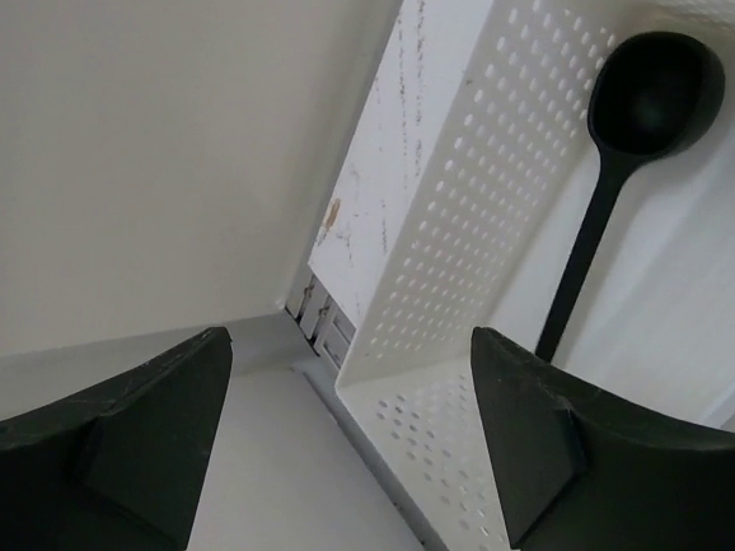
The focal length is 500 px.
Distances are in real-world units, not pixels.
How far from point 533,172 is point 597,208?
0.031m

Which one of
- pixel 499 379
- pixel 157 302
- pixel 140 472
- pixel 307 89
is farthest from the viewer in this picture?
pixel 157 302

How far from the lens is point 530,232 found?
0.251m

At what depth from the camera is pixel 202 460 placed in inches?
4.96

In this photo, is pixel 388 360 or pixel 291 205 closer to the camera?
pixel 388 360

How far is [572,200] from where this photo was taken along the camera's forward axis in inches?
9.51

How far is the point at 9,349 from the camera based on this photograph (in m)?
0.365

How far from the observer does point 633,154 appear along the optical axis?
0.649 feet

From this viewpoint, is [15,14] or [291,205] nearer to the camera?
[15,14]

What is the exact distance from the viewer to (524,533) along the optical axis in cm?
10.0

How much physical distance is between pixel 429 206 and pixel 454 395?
11.7 centimetres

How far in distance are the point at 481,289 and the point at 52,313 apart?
313mm

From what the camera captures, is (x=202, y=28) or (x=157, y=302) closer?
(x=202, y=28)

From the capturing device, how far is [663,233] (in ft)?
0.694

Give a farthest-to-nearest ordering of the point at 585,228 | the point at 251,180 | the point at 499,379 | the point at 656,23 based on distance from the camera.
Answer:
the point at 251,180 > the point at 585,228 > the point at 656,23 > the point at 499,379

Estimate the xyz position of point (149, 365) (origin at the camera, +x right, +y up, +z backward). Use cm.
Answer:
(-4.9, -2.0, -11.0)

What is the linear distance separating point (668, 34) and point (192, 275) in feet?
1.177

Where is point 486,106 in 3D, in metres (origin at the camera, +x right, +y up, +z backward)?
(0.043, 0.061, -0.181)

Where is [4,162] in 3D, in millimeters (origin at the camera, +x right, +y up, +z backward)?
(-209, 65, -284)

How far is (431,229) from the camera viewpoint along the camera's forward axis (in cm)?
20.8

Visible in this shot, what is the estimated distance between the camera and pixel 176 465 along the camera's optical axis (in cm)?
10.8

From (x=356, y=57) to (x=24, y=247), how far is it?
26.2 centimetres

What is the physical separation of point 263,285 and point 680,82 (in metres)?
0.370
